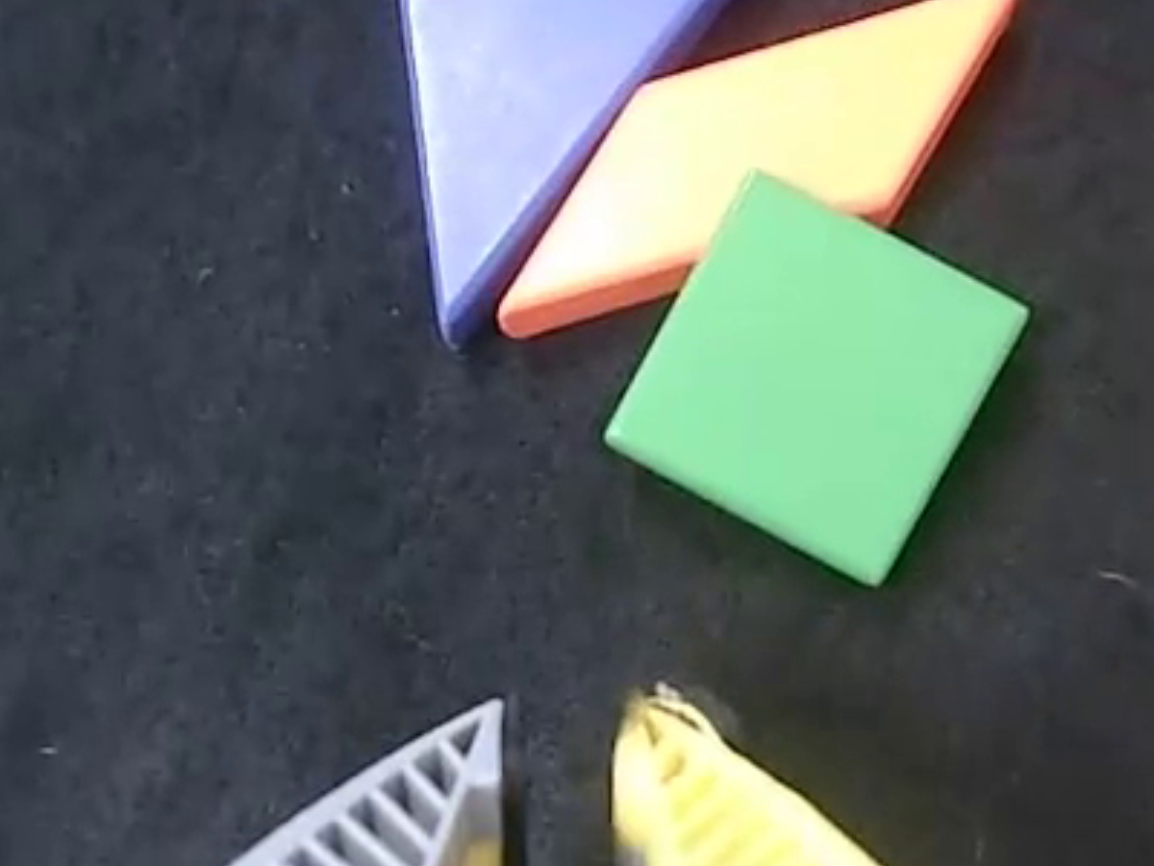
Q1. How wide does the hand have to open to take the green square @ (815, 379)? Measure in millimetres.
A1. 34 mm.

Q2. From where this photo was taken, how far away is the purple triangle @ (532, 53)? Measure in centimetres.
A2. 16.0 cm.

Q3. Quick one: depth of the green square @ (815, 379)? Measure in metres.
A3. 0.144 m.

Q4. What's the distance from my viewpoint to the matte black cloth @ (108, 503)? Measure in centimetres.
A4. 16.4 cm.

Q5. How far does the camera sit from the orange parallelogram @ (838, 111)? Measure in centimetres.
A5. 15.5 cm.

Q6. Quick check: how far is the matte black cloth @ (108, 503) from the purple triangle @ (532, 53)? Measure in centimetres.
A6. 7.6 cm.

